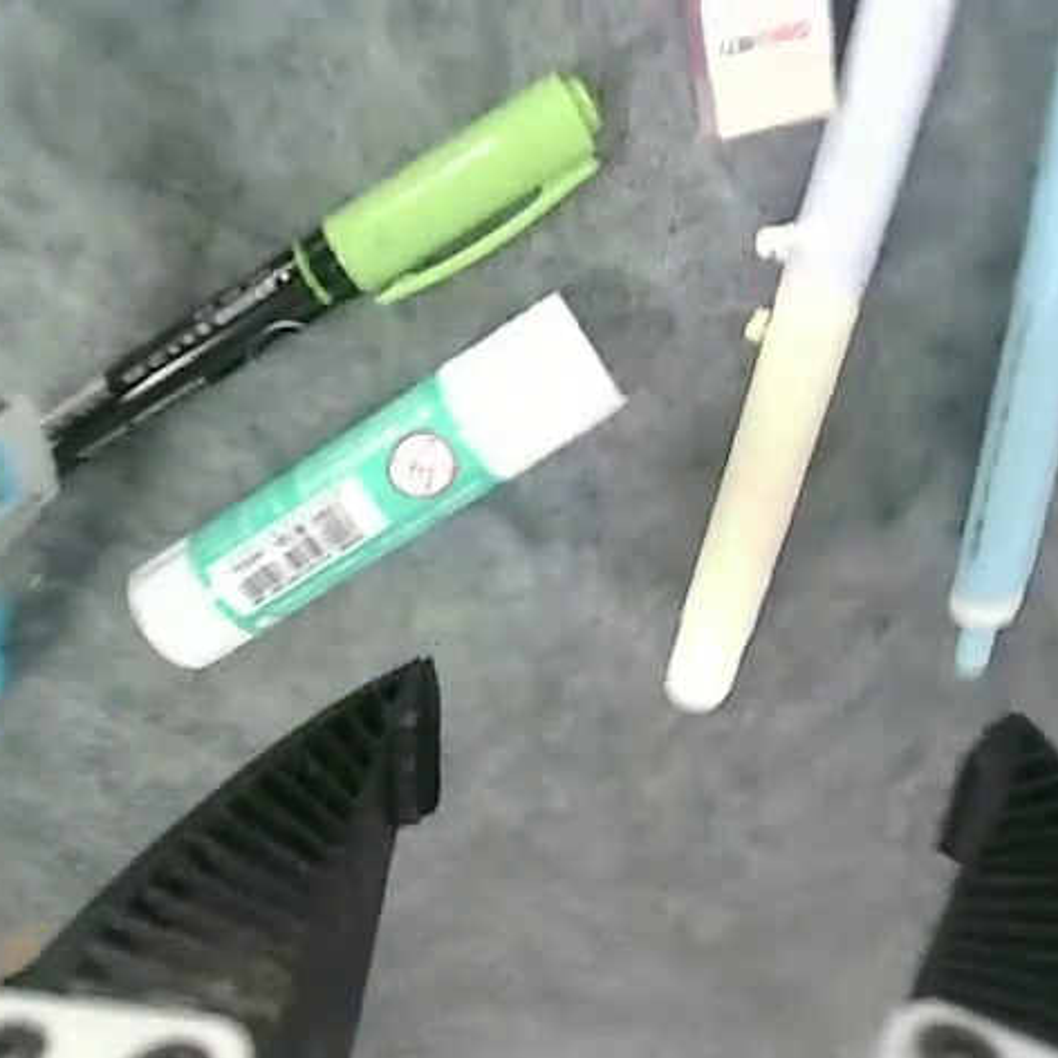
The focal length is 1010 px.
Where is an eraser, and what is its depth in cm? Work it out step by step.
Position in the image: (765, 43)
Edges: (706, 71), (835, 63)
Span in pixels = sqrt((835 - 706)**2 + (71 - 63)**2) = 129 px
Actual span ~ 1.7 cm
Distance from the camera = focal length * actual span / span in pixels = 1010 * 1.7 / 129 = 13.3 cm
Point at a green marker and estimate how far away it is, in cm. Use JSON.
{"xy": [348, 236], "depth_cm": 14.6}
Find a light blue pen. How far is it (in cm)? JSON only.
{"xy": [1045, 314], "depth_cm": 15.6}
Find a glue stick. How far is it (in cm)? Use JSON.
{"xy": [377, 489], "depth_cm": 15.1}
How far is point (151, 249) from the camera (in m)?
0.157
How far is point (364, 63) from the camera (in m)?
0.147
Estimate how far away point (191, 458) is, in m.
0.169
